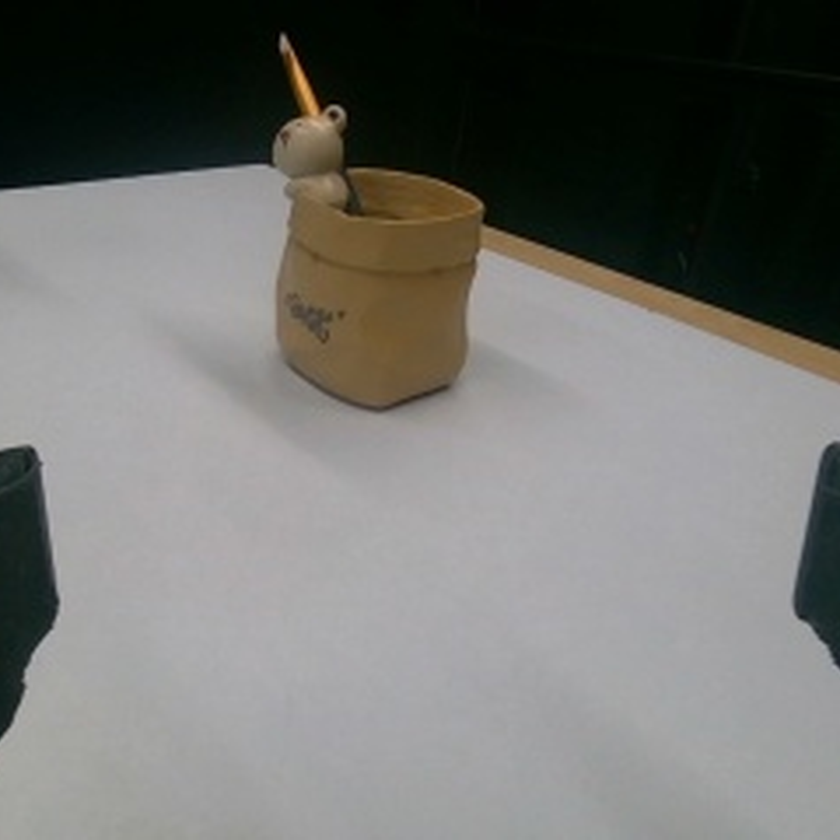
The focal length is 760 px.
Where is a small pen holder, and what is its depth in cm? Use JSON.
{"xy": [376, 274], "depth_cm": 27.8}
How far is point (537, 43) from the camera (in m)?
1.31
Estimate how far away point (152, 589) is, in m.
0.21
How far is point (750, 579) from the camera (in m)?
0.23
